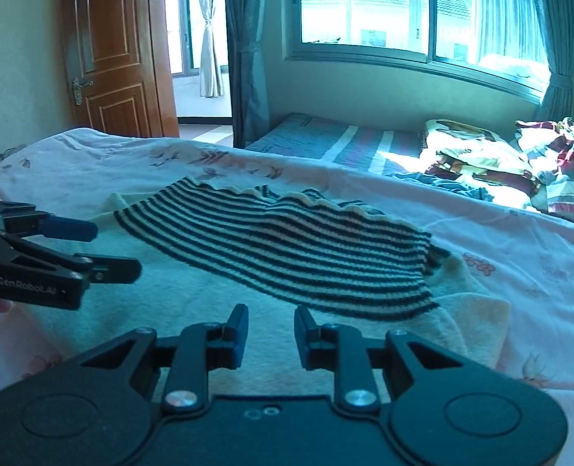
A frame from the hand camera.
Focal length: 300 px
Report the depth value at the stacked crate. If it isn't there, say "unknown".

unknown

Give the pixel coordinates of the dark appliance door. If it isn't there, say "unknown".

unknown

